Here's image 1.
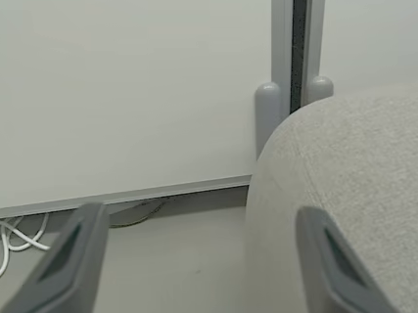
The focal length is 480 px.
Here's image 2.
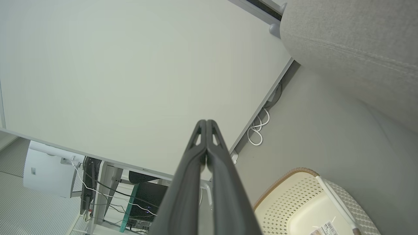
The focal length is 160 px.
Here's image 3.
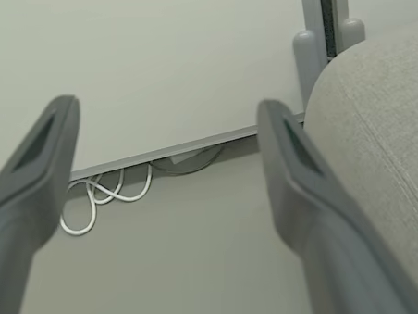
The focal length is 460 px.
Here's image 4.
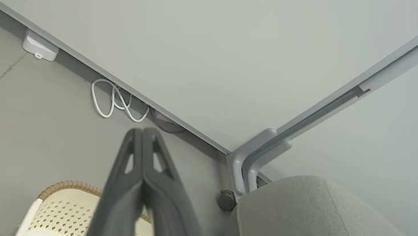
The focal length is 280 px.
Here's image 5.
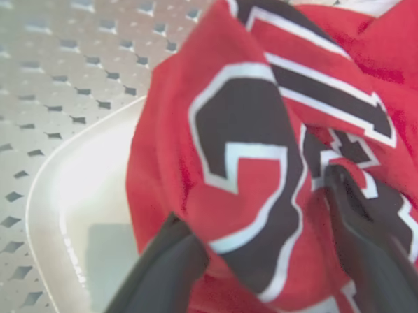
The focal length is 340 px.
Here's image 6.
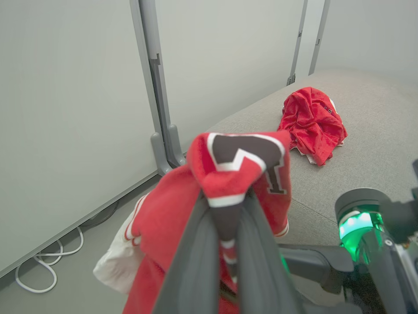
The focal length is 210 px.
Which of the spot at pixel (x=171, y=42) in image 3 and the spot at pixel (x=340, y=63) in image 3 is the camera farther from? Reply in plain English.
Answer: Comparing how far the spot at pixel (x=171, y=42) in image 3 and the spot at pixel (x=340, y=63) in image 3 are from the camera, the farther is the spot at pixel (x=171, y=42) in image 3.
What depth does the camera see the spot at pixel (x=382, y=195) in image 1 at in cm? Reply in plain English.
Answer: Looking through the camera, the spot at pixel (x=382, y=195) in image 1 is about 29.4cm away.
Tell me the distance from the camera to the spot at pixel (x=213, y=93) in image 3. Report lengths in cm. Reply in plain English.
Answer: The spot at pixel (x=213, y=93) in image 3 lies at roughly 81.1cm from the camera.
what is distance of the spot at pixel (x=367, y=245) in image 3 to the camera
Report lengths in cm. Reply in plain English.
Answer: The range from the camera to the spot at pixel (x=367, y=245) in image 3 is 7.4cm.
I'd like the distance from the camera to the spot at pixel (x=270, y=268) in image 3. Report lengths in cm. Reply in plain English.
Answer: From where the picture was taken, the spot at pixel (x=270, y=268) in image 3 is about 71.1cm away.
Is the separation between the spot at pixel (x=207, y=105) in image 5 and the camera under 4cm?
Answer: no
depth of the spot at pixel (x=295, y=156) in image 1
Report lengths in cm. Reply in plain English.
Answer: The spot at pixel (x=295, y=156) in image 1 appears at a camera distance of 38.6cm.
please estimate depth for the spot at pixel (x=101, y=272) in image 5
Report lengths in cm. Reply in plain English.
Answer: The spot at pixel (x=101, y=272) in image 5 is at a depth of 18.6cm.
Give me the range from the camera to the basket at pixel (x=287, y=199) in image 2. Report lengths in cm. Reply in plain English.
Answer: The depth at the basket at pixel (x=287, y=199) in image 2 is 48.1cm.
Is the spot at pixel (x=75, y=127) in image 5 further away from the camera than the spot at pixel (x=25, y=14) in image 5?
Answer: yes
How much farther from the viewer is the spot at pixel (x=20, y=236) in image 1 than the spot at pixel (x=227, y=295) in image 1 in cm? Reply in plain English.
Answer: The depth of the spot at pixel (x=20, y=236) in image 1 exceeds that of the spot at pixel (x=227, y=295) in image 1 by 13.9cm.
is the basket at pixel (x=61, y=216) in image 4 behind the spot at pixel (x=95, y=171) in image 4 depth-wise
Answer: no
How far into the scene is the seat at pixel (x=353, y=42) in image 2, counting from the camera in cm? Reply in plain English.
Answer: The seat at pixel (x=353, y=42) in image 2 sits 19.0cm from the camera.
